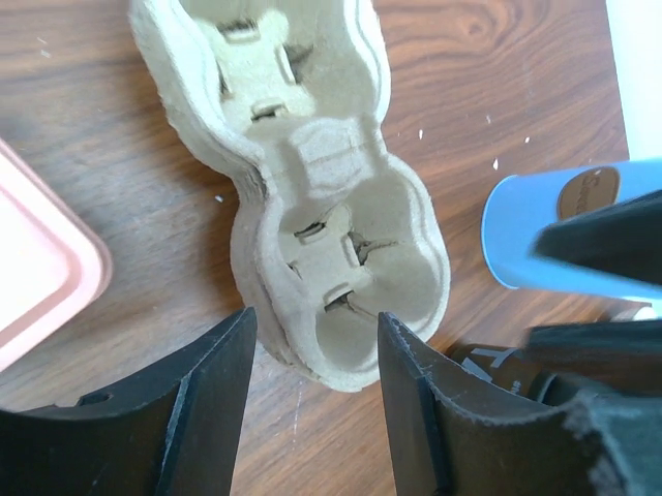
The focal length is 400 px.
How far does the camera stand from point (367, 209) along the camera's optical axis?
23.1 centimetres

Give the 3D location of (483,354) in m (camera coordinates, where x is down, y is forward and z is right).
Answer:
(0.078, 0.302, 0.110)

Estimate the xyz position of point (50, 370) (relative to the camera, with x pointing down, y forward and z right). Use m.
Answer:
(0.056, 0.189, -0.136)

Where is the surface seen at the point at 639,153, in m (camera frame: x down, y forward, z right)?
(-0.132, 0.536, 0.406)

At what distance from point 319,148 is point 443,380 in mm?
125

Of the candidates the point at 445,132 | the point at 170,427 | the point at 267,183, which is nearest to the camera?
the point at 170,427

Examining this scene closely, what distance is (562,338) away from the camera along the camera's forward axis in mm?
110

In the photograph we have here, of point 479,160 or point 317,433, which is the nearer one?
point 317,433

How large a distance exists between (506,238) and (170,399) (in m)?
0.317

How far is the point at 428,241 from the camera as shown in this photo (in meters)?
0.219

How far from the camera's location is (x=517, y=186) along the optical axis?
346 millimetres

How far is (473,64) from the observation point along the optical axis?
0.346 metres

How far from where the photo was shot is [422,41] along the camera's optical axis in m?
0.313

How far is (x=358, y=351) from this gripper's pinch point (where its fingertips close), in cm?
6.0

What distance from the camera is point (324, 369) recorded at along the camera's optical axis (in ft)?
0.585

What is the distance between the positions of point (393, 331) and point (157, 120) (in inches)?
6.78

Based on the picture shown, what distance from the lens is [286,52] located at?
0.218 meters

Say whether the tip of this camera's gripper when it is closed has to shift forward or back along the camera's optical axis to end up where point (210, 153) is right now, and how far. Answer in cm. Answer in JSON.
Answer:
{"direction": "forward", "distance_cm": 2.3}

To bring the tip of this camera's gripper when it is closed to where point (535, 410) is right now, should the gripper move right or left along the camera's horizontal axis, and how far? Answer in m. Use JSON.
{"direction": "right", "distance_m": 0.040}

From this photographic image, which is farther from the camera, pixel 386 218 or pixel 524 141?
pixel 524 141

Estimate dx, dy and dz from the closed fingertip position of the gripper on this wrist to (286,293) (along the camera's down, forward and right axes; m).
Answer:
(-0.006, 0.022, -0.014)

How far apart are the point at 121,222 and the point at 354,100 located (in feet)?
0.440

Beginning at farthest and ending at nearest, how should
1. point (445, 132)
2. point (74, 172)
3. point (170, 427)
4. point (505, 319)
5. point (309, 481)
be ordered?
point (505, 319) → point (445, 132) → point (309, 481) → point (74, 172) → point (170, 427)

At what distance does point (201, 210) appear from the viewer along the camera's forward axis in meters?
0.225

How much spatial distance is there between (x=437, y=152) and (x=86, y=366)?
27.6cm

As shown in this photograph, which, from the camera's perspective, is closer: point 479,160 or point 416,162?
point 416,162

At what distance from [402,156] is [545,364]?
21.4 centimetres
